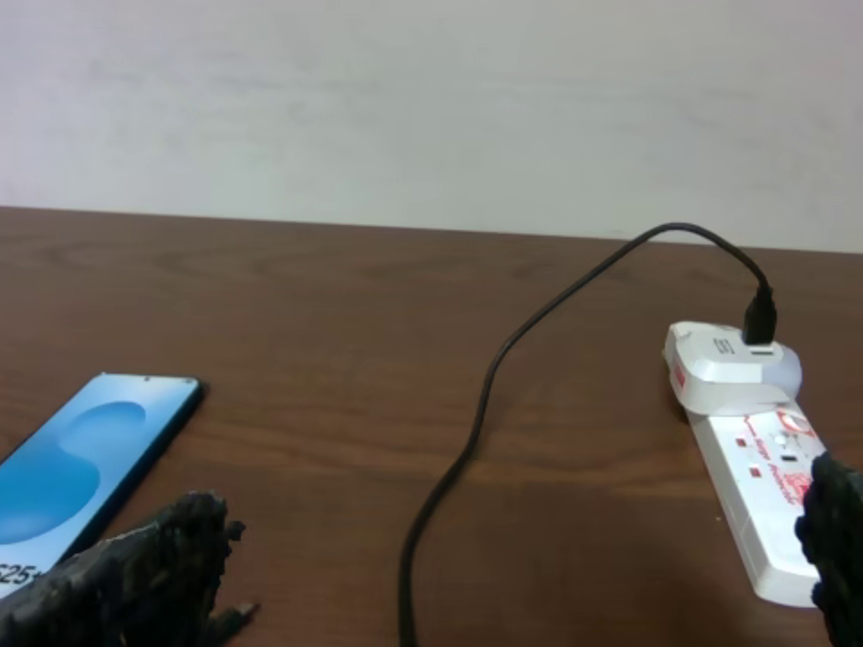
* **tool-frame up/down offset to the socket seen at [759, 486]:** down 12 cm
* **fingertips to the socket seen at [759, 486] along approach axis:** 16 cm
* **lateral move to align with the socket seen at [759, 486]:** right 13 cm
